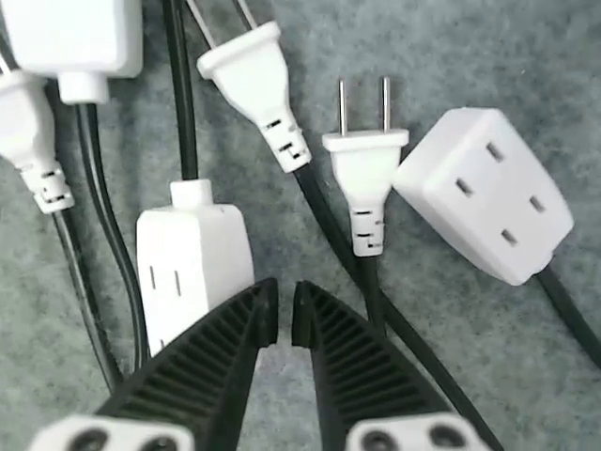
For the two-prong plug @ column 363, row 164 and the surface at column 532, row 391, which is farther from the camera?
the surface at column 532, row 391

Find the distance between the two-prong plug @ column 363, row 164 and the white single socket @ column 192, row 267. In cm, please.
approx. 6 cm

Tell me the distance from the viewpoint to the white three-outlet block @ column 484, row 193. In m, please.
approx. 0.12 m

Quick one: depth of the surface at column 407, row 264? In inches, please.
approx. 6 in

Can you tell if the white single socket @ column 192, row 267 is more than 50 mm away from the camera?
yes

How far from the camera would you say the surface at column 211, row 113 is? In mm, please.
approx. 134 mm

